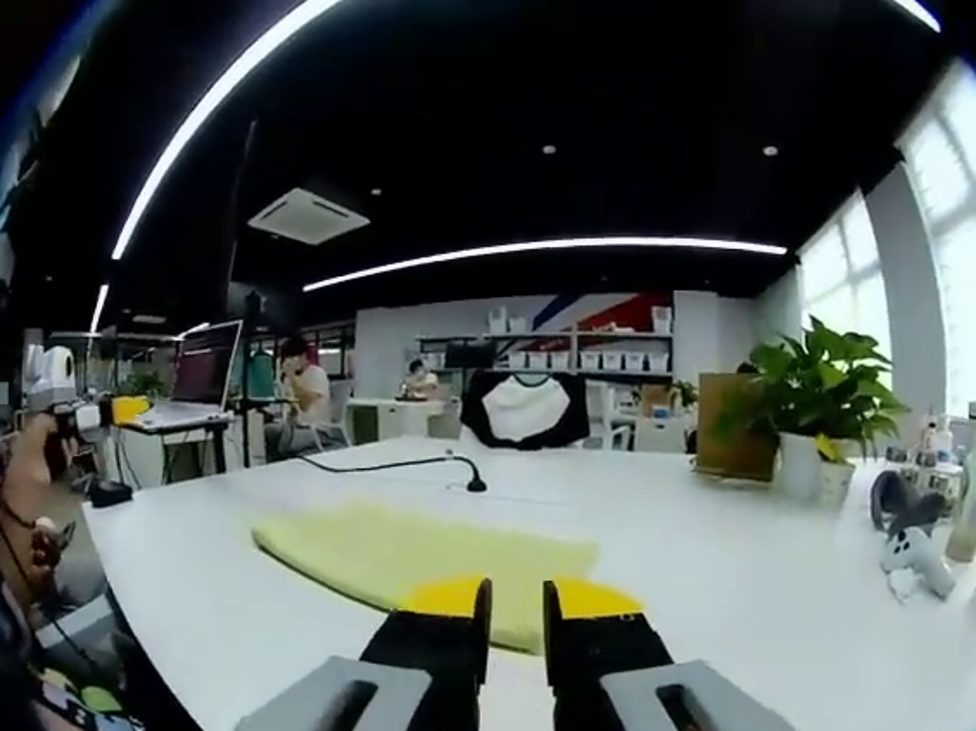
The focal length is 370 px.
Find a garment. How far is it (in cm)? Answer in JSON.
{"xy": [508, 410], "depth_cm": 132.9}
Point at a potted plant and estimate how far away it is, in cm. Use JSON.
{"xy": [819, 387], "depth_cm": 48.9}
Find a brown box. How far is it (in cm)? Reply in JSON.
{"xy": [747, 453], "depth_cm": 74.2}
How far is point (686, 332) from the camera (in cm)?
470.5
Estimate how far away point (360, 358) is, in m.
5.68
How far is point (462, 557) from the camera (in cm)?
37.7
